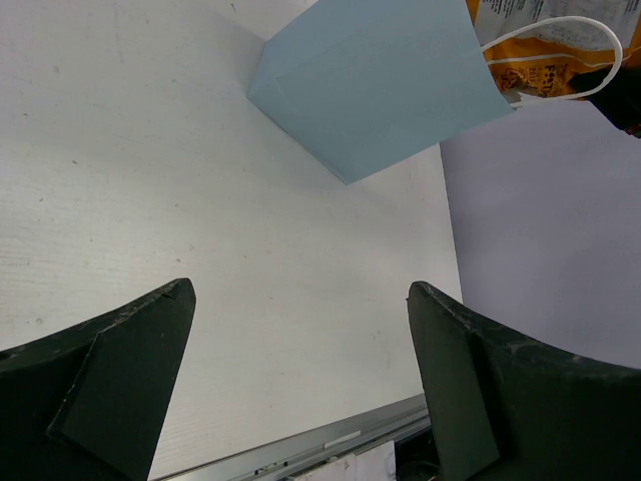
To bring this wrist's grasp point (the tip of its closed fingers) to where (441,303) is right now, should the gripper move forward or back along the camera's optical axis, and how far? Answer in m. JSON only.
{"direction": "back", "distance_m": 0.036}

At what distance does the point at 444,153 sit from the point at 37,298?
905 mm

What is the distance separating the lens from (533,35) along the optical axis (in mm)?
382

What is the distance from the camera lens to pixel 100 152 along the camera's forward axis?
0.346m

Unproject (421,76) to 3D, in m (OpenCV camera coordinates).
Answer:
(0.110, -0.171, 0.399)

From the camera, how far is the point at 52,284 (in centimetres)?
30.0

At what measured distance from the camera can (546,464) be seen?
0.064 meters

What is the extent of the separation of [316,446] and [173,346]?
40.2 centimetres

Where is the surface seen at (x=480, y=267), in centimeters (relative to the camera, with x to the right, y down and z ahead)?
(37.9, 5.1, 88.7)

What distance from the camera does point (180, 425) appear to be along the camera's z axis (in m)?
0.352

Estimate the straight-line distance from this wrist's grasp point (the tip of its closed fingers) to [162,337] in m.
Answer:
0.052

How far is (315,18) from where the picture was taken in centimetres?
44.6

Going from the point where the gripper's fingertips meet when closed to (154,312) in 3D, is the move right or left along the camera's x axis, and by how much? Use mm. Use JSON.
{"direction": "left", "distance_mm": 41}

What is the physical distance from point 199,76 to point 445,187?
2.056ft

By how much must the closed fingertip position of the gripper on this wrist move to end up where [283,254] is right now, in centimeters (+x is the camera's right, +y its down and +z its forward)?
(-3.0, -0.5, 33.8)

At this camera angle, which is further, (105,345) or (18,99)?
(18,99)

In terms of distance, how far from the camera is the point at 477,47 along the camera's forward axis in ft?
1.152

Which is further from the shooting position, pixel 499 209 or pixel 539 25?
pixel 499 209

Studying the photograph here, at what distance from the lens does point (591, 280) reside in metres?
0.748

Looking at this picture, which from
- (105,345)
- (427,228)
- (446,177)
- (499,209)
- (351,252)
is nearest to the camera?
(105,345)

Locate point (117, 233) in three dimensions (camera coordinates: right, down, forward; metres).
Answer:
(-0.172, -0.009, 0.344)

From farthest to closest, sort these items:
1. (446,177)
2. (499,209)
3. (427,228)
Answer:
1. (446,177)
2. (499,209)
3. (427,228)

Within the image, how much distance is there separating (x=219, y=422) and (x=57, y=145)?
28.7 cm

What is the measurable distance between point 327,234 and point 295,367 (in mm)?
186

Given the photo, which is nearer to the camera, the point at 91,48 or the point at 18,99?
the point at 18,99

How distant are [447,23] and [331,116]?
6.89 inches

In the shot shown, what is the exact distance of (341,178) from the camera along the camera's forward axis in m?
0.603
